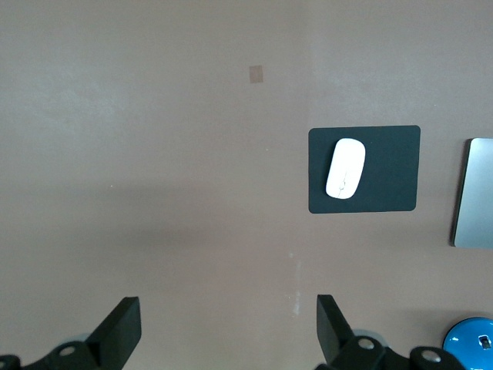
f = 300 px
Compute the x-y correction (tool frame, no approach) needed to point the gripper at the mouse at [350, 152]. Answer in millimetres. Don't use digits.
one hundred ninety-six millimetres to the right; ninety-four millimetres up

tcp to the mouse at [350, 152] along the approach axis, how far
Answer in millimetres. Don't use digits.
three hundred ninety-four millimetres

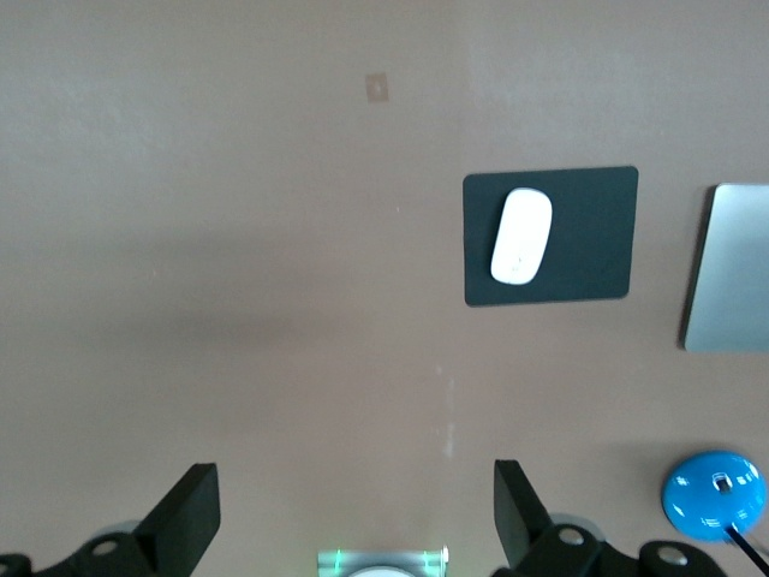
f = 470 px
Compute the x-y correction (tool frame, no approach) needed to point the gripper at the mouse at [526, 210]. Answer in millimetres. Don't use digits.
one hundred seventy-two millimetres to the right; one hundred twenty-five millimetres up

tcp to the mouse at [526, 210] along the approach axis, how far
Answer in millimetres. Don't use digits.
three hundred ninety-three millimetres

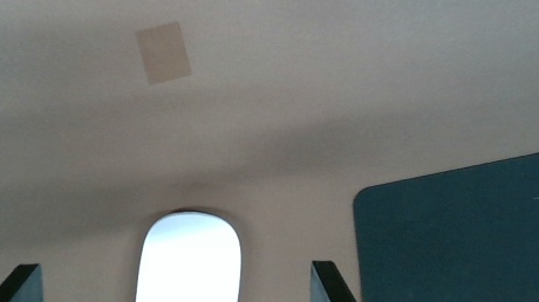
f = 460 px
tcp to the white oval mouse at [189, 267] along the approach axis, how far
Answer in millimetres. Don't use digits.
ninety-six millimetres

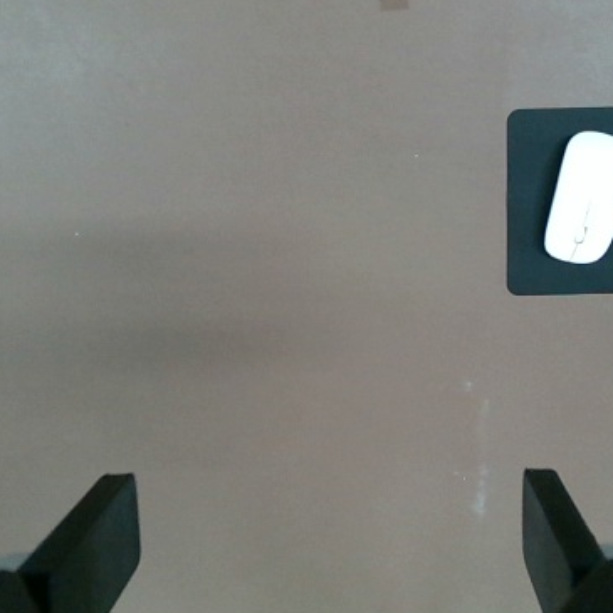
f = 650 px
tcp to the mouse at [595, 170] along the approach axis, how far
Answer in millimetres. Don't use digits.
three hundred ninety-three millimetres

